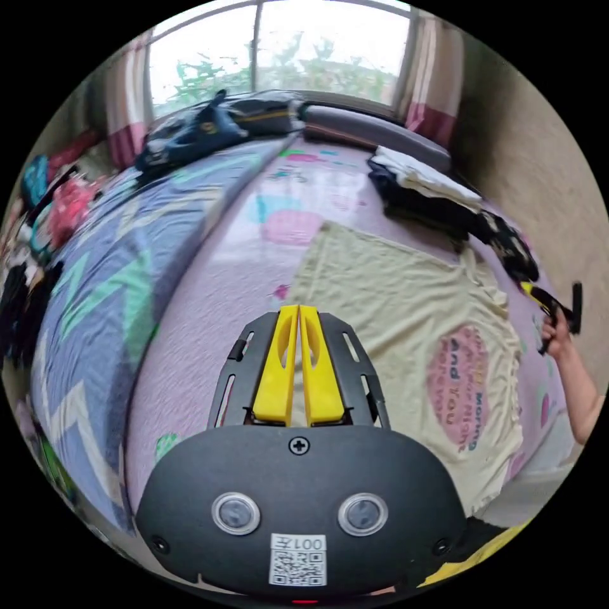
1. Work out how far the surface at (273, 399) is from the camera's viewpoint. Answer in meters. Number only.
0.066
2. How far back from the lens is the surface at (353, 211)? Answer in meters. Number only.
0.447
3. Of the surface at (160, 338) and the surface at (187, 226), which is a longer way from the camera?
surface at (187, 226)
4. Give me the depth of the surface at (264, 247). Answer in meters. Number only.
0.357
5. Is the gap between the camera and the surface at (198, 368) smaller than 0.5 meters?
Yes.
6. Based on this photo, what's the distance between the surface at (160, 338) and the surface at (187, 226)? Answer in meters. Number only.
0.246
